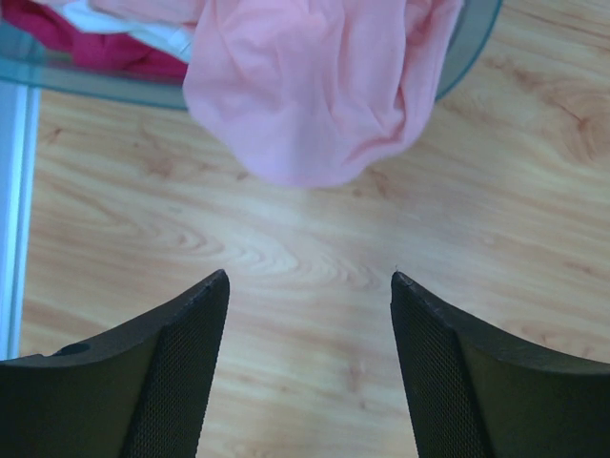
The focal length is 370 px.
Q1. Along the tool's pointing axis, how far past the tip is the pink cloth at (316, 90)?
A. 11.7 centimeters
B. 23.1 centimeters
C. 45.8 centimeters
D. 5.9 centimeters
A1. A

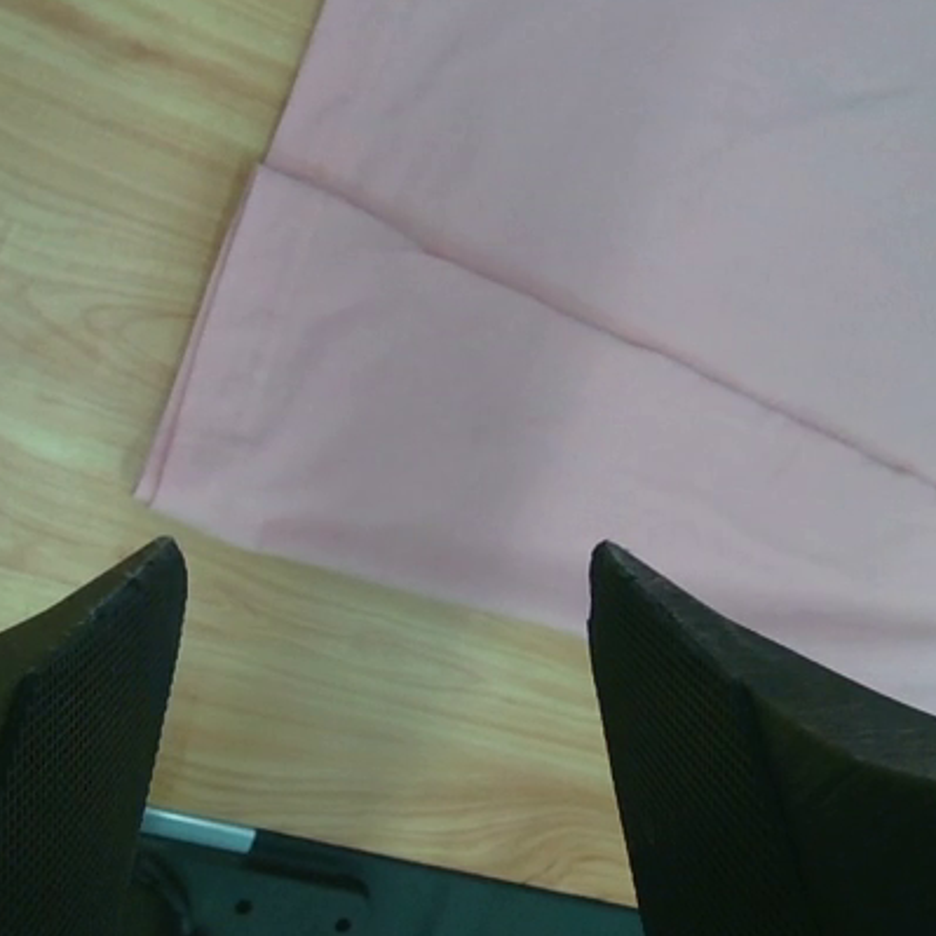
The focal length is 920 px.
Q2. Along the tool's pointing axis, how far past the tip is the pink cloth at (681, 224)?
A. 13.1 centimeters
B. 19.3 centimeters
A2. B

